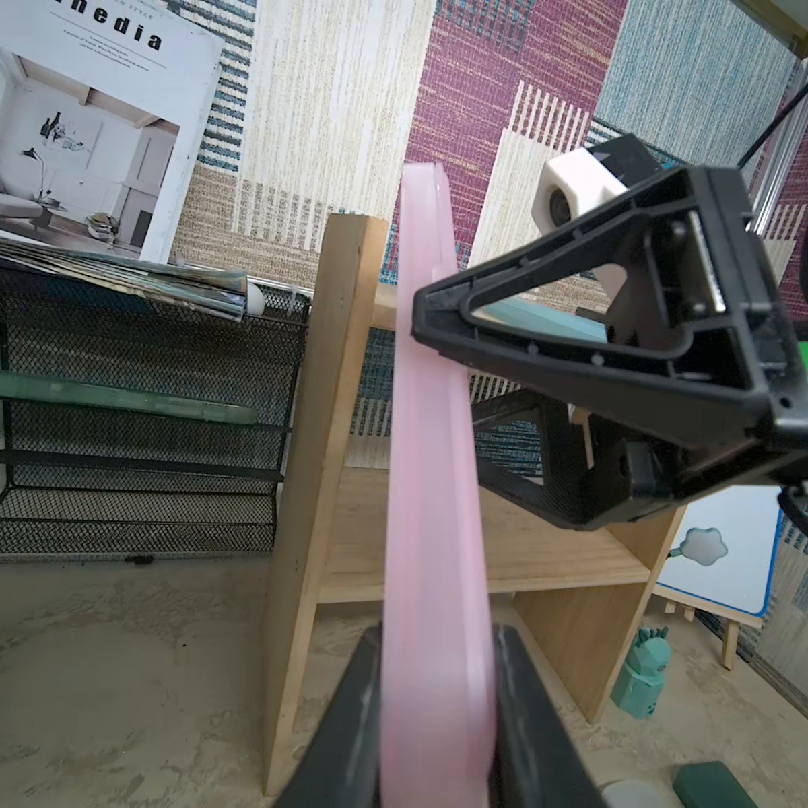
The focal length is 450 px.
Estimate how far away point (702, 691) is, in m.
0.654
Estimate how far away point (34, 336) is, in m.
0.529
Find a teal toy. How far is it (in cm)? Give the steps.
Position in the image: (642, 677)
Edges: (628, 713), (659, 630)
Size in pixels = sqrt((659 - 628)^2 + (713 - 630)^2) = 89 px
Actual size ≈ 11.1 cm
Depth = focal length * actual size / size in pixels = 450 * 11.1 / 89 = 56.1 cm
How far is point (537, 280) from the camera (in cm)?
12.4
